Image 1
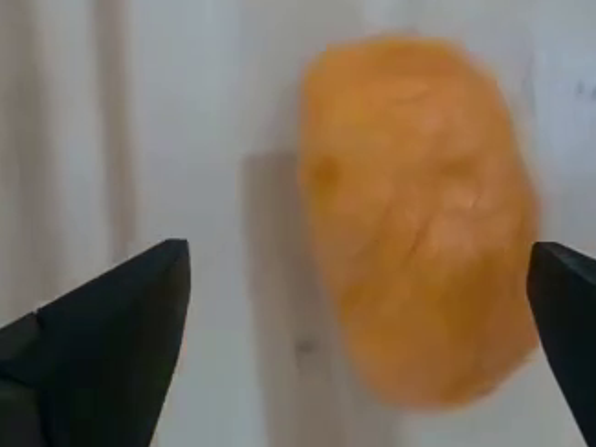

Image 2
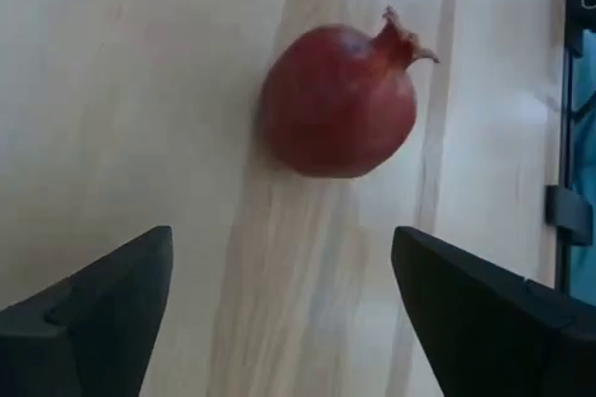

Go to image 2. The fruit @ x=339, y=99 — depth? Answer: 11.2 cm
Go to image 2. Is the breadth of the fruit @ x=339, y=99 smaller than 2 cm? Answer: No
